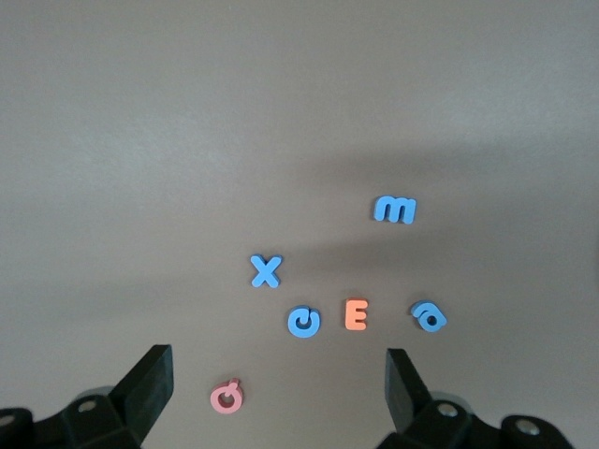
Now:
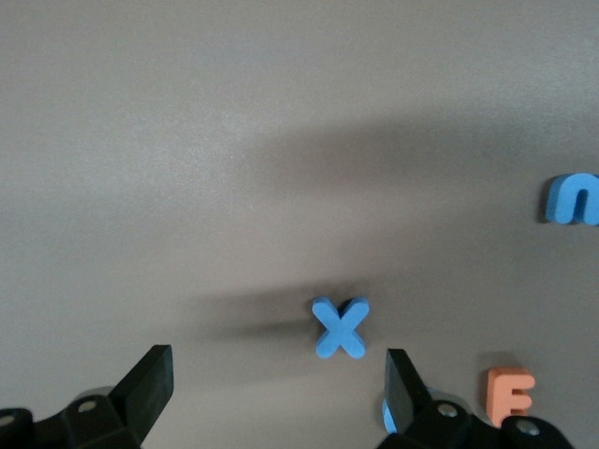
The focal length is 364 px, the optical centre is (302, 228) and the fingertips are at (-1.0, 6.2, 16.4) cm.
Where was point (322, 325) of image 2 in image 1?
[256, 269]
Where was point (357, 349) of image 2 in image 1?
[274, 283]
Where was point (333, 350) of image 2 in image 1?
[261, 282]
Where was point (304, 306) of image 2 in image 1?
[247, 258]
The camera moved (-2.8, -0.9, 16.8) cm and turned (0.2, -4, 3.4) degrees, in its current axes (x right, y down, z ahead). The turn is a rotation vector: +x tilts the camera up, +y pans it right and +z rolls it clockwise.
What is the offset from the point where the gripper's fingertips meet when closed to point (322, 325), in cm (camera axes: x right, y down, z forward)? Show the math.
In image 1: (256, 269)
Lens distortion: small
Without the rotation = (256, 269) rotated by (-0.2, 4, -3.4) degrees = (284, 272)
Parallax in y = 272 − 325 = -53 px
Pixels from centre = 272 − 228 = 44 px
Depth = (focal length × move down − pixels from centre × move ahead) / parallax = (364 × (-0.9) − 44 × 16.8) / (-53) = (-327.6 − 739.2) / (-53) = -1066.8 / (-53) = 20.1 cm
Right of the camera = (x − centre x) × depth / focal length = (322 − 302) × 20.1 / 364 = 1.1 cm
Down from the camera = (y − centre y) × depth / focal length = (325 − 228) × 20.1 / 364 = 5.4 cm
Offset = (right, down, depth) − fingertips = (1.1, 5.4, 20.1) − (-1.0, 6.2, 16.4) = (2.1, -0.8, 3.7) cm
Between the fingers? no
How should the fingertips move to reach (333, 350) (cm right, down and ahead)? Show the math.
In image 1: (261, 282)
Lens distortion: small
Without the rotation = (261, 282) rotated by (-0.2, 4, -3.4) degrees = (290, 285)
Parallax in y = 285 − 350 = -65 px
Pixels from centre = 285 − 228 = 57 px
Depth = (focal length × move down − pixels from centre × move ahead) / parallax = (364 × (-0.9) − 57 × 16.8) / (-65) = (-327.6 − 957.6) / (-65) = -1285.2 / (-65) = 19.8 cm
Right of the camera = (x − centre x) × depth / focal length = (333 − 302) × 19.8 / 364 = 1.7 cm
Down from the camera = (y − centre y) × depth / focal length = (350 − 228) × 19.8 / 364 = 6.6 cm
Offset = (right, down, depth) − fingertips = (1.7, 6.6, 19.8) − (-1.0, 6.2, 16.4) = (2.7, 0.4, 3.4) cm
Between the fingers? no
